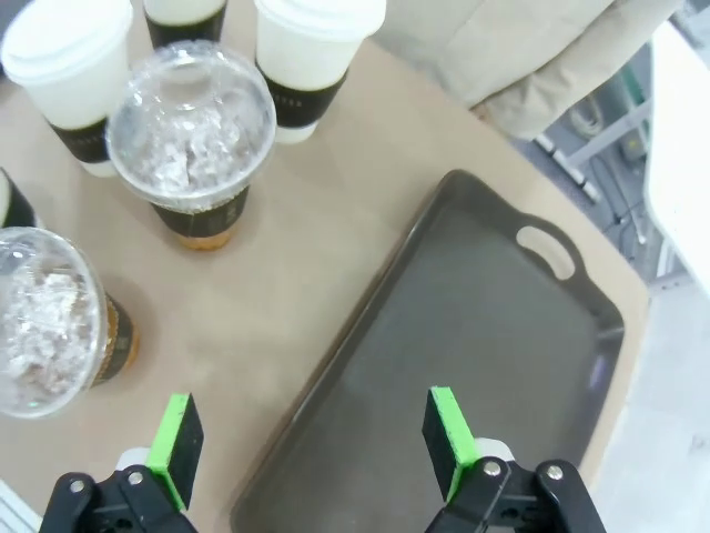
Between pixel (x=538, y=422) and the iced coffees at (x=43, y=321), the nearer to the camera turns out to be the iced coffees at (x=43, y=321).
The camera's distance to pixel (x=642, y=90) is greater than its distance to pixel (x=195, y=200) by 181.7 cm.
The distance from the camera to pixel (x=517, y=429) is 35.9 cm.
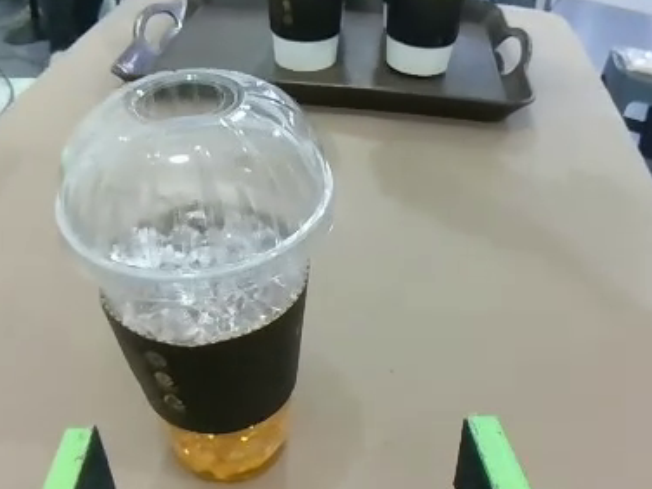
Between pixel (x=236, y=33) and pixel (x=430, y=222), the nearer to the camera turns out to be pixel (x=430, y=222).
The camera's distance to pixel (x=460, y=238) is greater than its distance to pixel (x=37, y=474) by 14.4 cm.
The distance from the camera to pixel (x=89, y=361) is 32.3 cm.
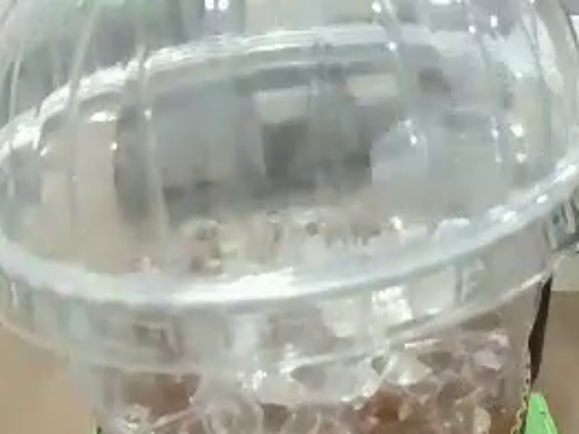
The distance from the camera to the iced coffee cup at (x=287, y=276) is 8.0 cm.
